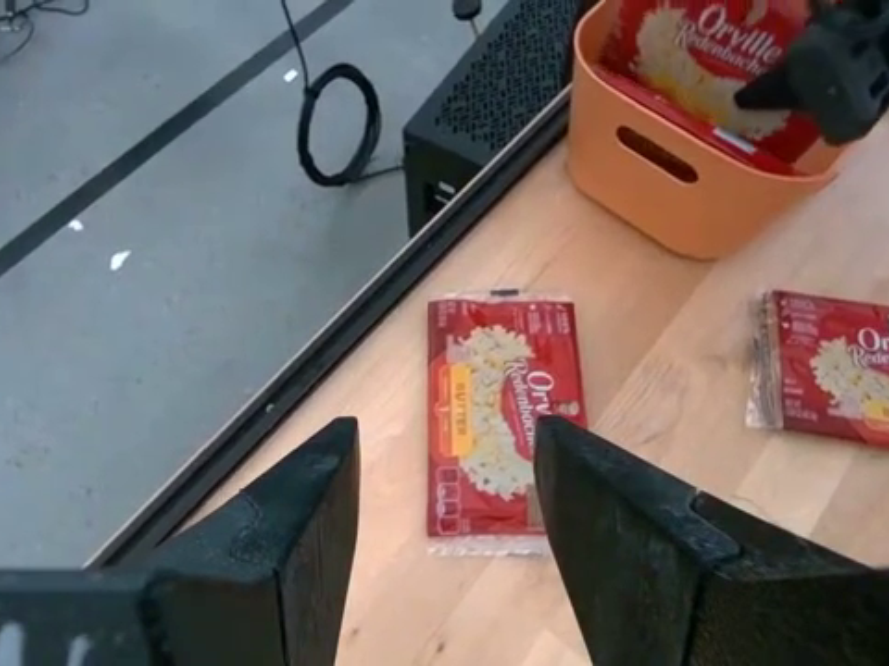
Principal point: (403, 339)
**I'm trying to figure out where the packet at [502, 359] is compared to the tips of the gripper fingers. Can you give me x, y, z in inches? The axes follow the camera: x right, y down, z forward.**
(2.2, -0.2, 11.6)

